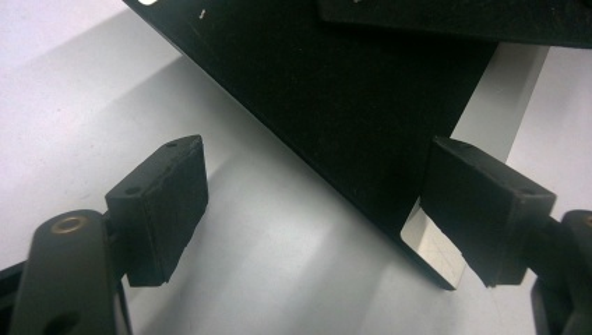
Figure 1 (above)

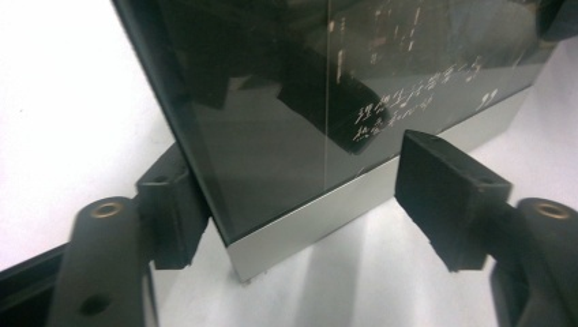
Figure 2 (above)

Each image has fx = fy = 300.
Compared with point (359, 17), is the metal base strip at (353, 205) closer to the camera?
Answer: No.
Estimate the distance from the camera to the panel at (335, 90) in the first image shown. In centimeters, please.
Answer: 11.9 centimetres.
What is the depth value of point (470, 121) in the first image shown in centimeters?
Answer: 14.4 centimetres.
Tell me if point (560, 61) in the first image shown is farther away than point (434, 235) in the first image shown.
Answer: Yes.
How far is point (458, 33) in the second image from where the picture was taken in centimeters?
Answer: 8.7 centimetres.
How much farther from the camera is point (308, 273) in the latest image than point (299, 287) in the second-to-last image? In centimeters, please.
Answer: 2.2 centimetres.
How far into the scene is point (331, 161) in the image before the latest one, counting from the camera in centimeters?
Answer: 10.8 centimetres.
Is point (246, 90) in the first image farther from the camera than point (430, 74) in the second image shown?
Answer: Yes.
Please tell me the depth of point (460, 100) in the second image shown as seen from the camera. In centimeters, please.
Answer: 10.7 centimetres.
